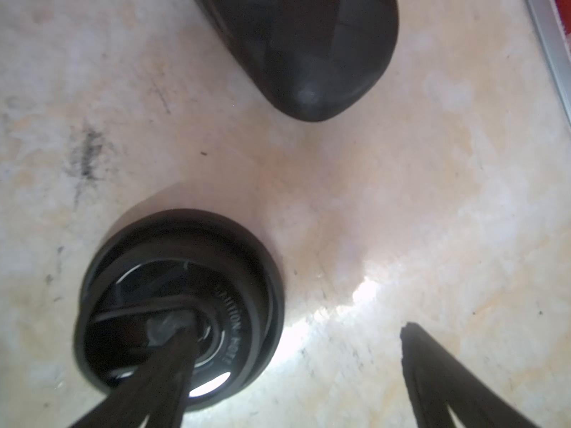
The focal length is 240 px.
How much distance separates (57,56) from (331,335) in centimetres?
16.8

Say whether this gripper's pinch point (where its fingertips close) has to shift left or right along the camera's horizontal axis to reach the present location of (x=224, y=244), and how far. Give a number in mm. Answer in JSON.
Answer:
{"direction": "left", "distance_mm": 32}

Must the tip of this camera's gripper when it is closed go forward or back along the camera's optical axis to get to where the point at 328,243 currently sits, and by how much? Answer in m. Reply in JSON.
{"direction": "forward", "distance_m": 0.023}

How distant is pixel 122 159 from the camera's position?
10.7cm

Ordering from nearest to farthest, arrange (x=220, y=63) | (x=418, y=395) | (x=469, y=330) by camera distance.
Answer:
(x=418, y=395) → (x=220, y=63) → (x=469, y=330)

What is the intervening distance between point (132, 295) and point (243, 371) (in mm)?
55

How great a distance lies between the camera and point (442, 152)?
0.373 feet

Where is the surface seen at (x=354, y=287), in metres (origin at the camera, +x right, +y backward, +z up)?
(0.036, -0.123, -0.035)

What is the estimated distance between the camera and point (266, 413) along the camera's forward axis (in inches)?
5.22

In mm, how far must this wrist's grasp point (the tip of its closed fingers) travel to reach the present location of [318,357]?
42

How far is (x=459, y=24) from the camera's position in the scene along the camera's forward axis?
4.12 inches

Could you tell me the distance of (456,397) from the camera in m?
0.063

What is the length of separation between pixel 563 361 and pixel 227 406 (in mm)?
197

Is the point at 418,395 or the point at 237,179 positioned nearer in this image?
the point at 418,395

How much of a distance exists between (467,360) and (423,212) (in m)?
0.087

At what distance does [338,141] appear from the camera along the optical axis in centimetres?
11.1

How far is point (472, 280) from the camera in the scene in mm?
125

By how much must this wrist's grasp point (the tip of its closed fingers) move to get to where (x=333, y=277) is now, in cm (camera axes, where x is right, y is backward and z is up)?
(2.0, -2.6, 1.9)

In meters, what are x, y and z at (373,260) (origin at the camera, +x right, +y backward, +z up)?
(0.045, -0.121, -0.022)

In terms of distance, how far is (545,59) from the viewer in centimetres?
10.9

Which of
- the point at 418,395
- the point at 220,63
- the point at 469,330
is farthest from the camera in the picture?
the point at 469,330

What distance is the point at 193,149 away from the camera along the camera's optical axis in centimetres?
10.9

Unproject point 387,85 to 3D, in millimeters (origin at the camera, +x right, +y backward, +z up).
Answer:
(47, -108, 55)

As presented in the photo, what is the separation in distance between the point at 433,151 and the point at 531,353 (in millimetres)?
128

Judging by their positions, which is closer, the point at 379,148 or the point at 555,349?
the point at 379,148

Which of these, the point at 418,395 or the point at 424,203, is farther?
the point at 424,203

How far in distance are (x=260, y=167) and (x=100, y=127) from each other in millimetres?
69
